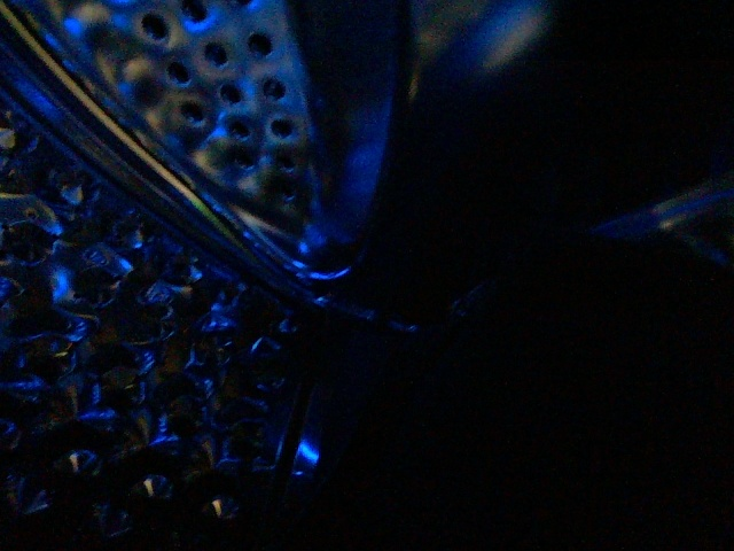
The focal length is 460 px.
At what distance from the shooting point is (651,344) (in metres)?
0.064

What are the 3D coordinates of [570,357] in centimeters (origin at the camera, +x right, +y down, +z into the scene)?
(2.9, 1.1, 6.5)

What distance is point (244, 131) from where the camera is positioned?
21.4cm

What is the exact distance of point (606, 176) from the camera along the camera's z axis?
151 millimetres

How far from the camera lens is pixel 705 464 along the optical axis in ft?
0.168

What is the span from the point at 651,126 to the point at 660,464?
0.118m

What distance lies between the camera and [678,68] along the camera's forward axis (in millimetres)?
131

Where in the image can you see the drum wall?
(104,344)

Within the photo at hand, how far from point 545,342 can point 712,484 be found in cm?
2.5

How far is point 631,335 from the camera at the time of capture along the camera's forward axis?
2.58 inches

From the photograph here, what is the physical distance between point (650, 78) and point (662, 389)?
0.116 m

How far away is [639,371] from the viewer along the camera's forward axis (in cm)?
6.1

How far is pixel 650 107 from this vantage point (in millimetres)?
135

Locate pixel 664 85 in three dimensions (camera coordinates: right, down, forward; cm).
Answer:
(8.7, -5.7, 13.2)

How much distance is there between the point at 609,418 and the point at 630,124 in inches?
4.60
